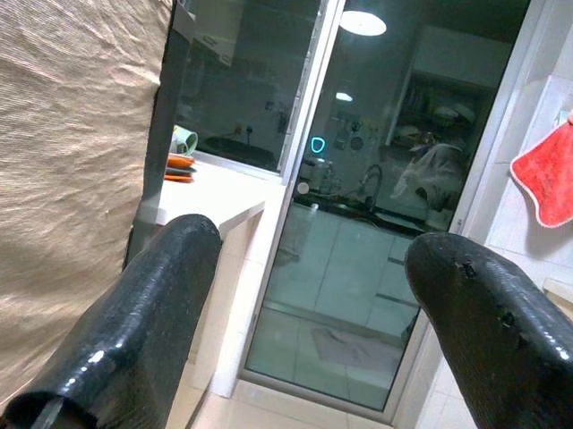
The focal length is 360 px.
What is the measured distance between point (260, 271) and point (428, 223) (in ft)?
1.88

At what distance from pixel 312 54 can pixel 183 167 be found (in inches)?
19.46

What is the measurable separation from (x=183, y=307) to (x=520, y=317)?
0.06m

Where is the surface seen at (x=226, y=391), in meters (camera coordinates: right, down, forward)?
(-0.175, 0.559, 1.167)

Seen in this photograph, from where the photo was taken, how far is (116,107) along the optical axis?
37.6 centimetres

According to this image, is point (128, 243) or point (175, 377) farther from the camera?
point (128, 243)

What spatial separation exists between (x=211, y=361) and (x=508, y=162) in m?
1.01

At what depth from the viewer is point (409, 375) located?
120.7cm

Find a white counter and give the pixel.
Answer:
(210, 201)

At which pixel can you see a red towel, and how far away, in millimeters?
(546, 174), 953 millimeters

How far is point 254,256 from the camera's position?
1.10 metres

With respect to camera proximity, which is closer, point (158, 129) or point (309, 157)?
point (158, 129)

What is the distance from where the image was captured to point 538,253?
39.70 inches

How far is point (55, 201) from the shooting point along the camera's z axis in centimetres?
32.6

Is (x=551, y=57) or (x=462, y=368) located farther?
(x=551, y=57)

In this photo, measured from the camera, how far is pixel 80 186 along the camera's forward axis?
351 mm

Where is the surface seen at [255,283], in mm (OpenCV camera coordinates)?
(-79, 210, 1110)

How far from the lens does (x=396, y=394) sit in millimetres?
1235

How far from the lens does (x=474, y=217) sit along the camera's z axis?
1102mm
